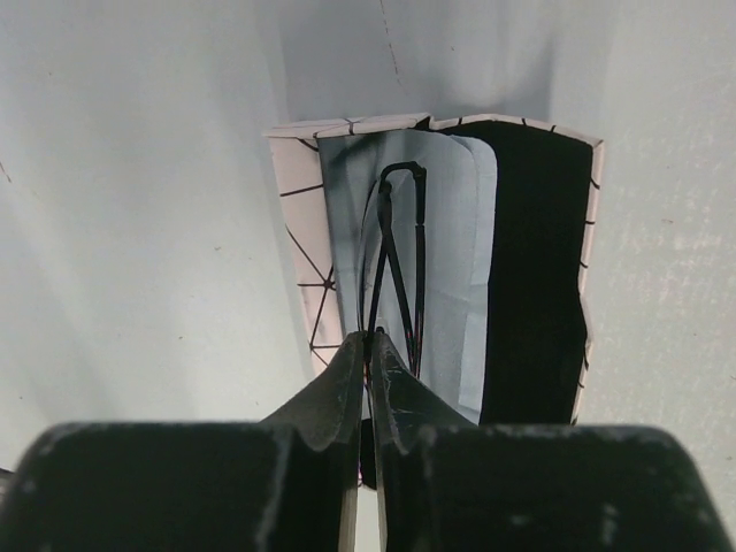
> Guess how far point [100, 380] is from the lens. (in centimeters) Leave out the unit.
29.4
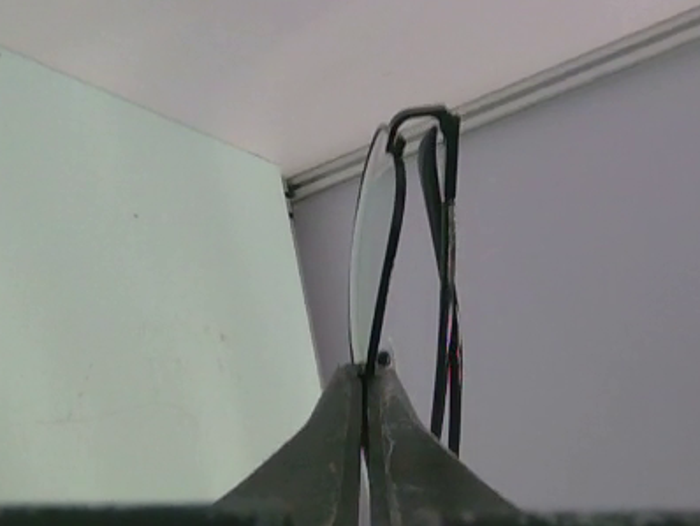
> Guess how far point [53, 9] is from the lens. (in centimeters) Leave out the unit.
54.0
